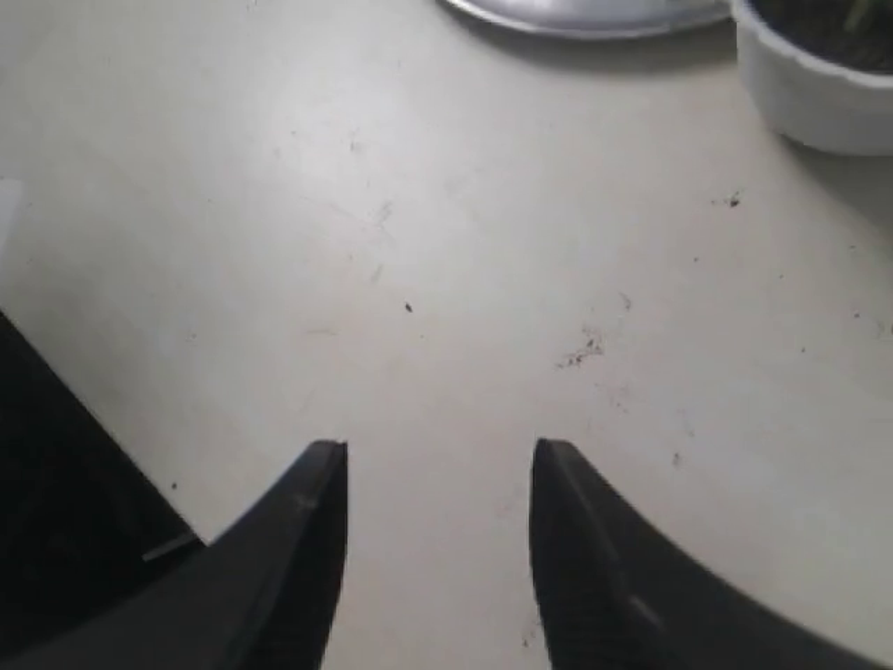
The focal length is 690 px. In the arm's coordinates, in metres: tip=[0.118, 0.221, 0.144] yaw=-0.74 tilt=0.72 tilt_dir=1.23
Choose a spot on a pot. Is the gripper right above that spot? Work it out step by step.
Pot: at (832, 108)
Going straight down, the gripper lands at: (567, 505)
Offset right in the picture ≈ 0.096 m
Offset up in the picture ≈ 0.122 m
Picture right, in the arm's axes = (cos(yaw), sin(yaw)) = (cos(-0.74), sin(-0.74)) = (0.738, -0.674)
Picture up, in the arm's axes = (-sin(yaw), cos(yaw)) = (0.674, 0.738)
Move = offset right · picture right + offset up · picture up = 0.096 · (0.738, -0.674) + 0.122 · (0.674, 0.738) = (0.153, 0.025) m
New position = tip + move = (0.118, 0.221) + (0.153, 0.025) = (0.271, 0.246) m
Length of the move = √(0.153² + 0.025²) = 0.155 m
Lined up (within 0.02 m)? 0.155 ≥ 0.02, so no
